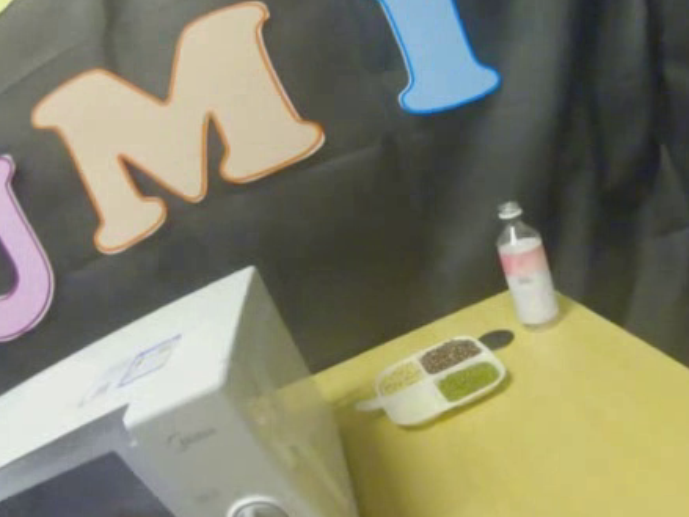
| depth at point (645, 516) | 11.4 inches |
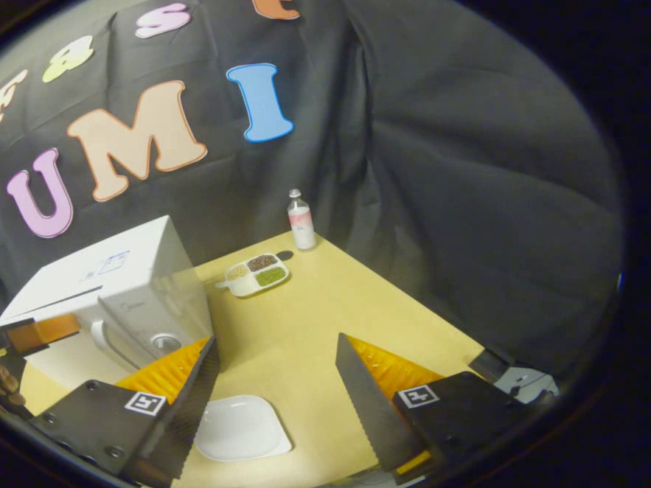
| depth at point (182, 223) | 23.4 inches |
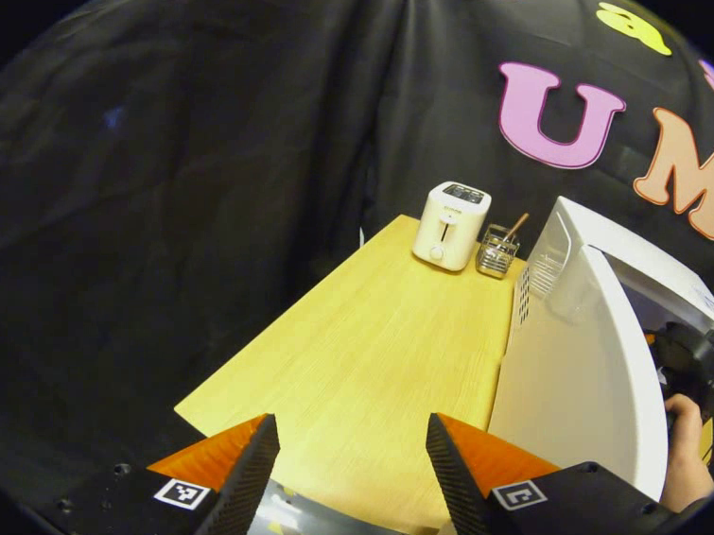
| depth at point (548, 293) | 13.8 inches |
